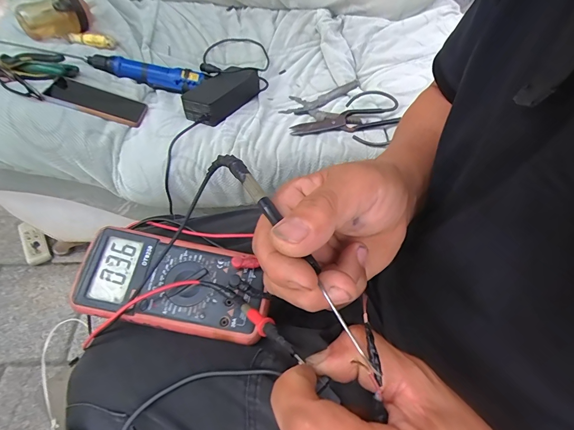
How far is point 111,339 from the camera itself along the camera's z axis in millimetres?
320

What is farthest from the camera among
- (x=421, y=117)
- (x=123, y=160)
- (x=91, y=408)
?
(x=123, y=160)

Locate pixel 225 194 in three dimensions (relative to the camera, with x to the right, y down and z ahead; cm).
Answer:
(-11.6, -3.8, 62.9)

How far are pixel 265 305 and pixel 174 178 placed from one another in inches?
13.60

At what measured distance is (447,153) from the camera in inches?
10.58

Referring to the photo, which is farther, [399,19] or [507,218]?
[399,19]

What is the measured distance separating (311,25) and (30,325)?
0.984 m

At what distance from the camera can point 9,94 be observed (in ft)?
1.864

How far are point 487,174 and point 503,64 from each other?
0.227ft

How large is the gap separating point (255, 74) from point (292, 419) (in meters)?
0.713

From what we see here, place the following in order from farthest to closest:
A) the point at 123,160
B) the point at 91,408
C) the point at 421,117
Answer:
the point at 123,160 > the point at 421,117 > the point at 91,408

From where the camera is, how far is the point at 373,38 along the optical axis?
80.4 cm

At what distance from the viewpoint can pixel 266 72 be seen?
77.0 cm

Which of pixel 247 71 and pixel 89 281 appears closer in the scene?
pixel 89 281

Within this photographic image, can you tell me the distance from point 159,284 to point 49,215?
0.555 metres

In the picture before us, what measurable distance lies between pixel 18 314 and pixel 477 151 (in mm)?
991

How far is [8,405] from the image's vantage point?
0.684m

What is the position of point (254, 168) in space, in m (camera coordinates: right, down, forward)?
(-0.059, -0.083, 0.595)

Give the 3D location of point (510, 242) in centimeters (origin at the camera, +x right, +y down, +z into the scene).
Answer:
(13.1, 1.6, 19.5)

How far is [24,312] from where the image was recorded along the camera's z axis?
79.6 centimetres

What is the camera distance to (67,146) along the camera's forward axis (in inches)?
21.84

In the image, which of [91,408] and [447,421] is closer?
[447,421]

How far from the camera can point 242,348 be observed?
32.3 centimetres
